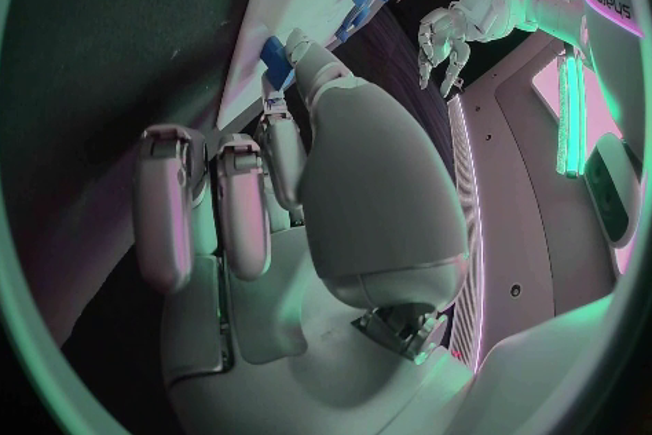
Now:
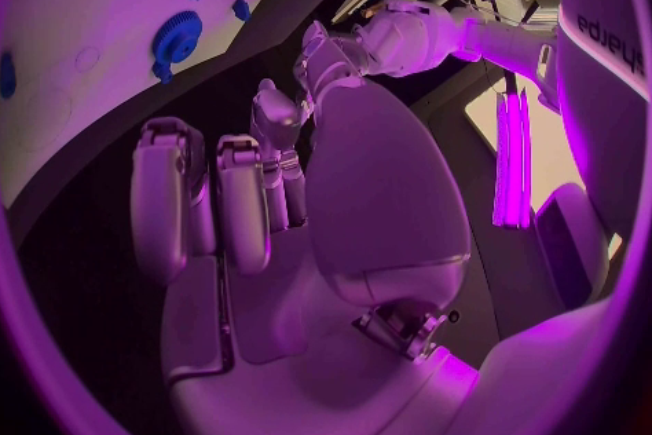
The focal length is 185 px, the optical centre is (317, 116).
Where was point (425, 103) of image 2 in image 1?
[492, 76]
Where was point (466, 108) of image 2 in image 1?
[534, 78]
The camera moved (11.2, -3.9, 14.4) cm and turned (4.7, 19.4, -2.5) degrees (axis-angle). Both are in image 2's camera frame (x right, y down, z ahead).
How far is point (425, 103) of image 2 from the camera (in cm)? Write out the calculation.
In image 1: (492, 76)
Lens distortion: too large to triangulate
Depth ~ 272.0 cm
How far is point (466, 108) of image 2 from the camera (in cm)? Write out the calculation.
In image 1: (534, 78)
Lens distortion: too large to triangulate
Depth ~ 195.4 cm
